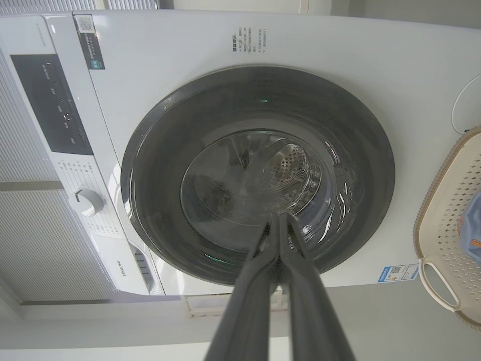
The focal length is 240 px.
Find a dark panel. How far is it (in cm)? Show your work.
Position in the image: (52, 106)
Opposite edges: (33, 55), (69, 153)
Span in pixels = √((69 - 33)² + (153 - 55)²) = 104 px
True span ≈ 14.6 cm
Depth = focal length × true span / span in pixels = 240 × 14.6 / 104 = 33.7 cm
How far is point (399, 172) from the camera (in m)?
0.449
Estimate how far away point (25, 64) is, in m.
0.313
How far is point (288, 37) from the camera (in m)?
0.321
